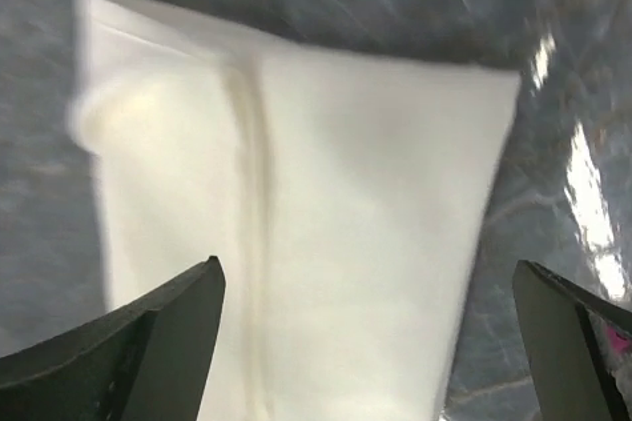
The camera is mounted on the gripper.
Q: What's the camera's distance to the cloth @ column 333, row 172? Report lengths in centimeters. Format: JSON
A: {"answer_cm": 21.6}
Q: Check whether the end effector's approach axis comes within 4.9 cm of the cloth. Format: JSON
A: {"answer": true}
